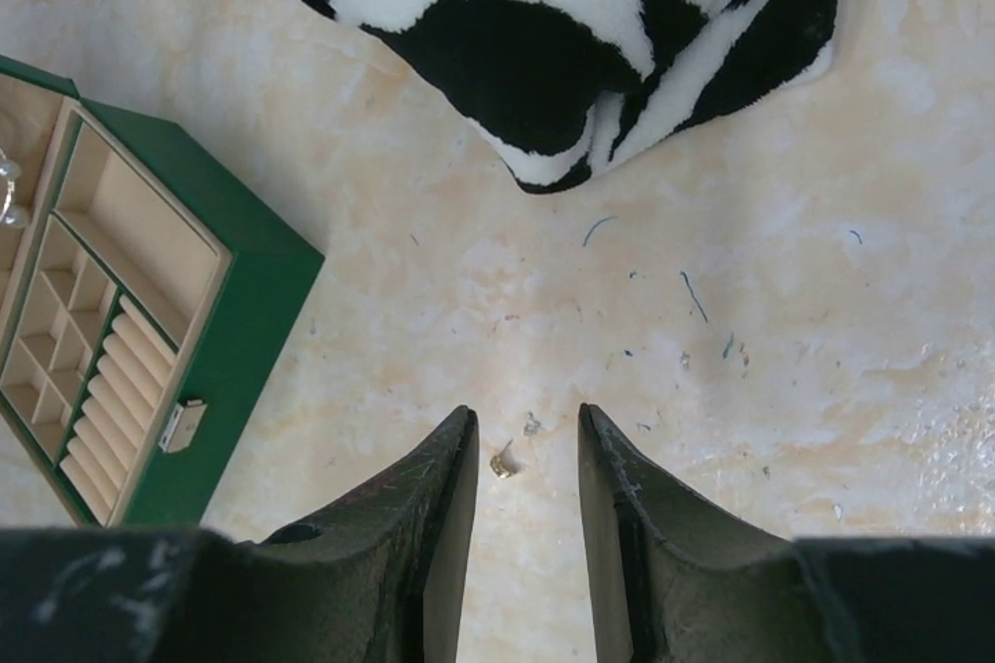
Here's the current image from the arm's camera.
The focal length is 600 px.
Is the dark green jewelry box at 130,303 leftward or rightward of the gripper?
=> left
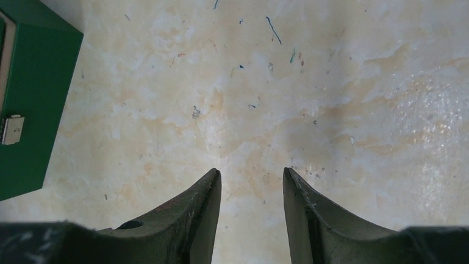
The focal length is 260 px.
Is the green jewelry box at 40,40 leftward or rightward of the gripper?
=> left
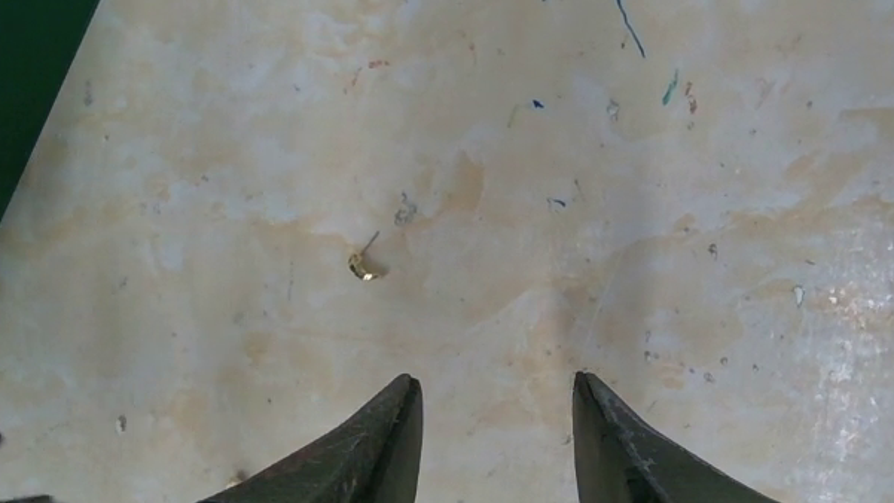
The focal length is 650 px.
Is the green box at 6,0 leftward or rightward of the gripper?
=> left
